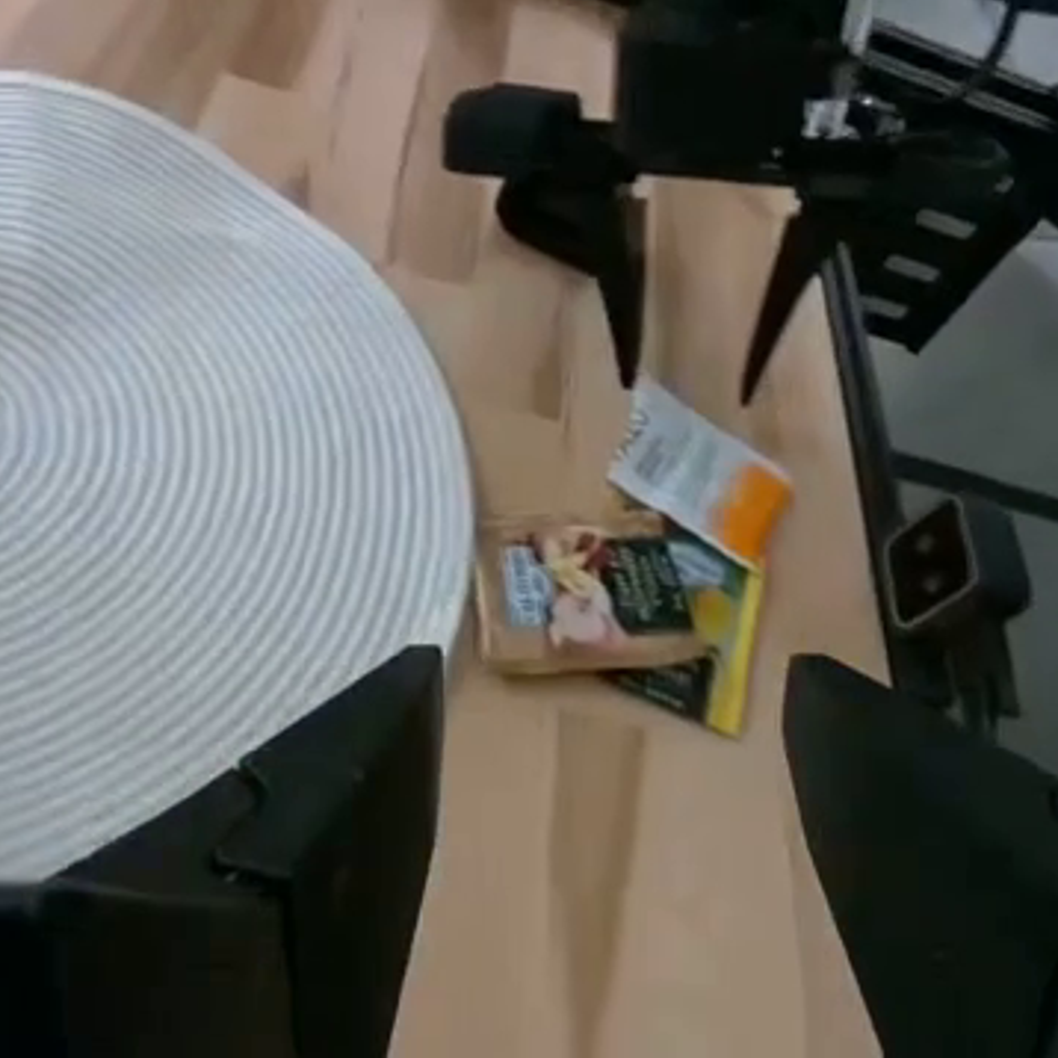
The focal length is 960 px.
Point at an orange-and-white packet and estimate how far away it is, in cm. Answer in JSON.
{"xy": [690, 468], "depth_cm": 39.0}
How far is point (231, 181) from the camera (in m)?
0.404
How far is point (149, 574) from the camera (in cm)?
29.6
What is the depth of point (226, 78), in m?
0.443
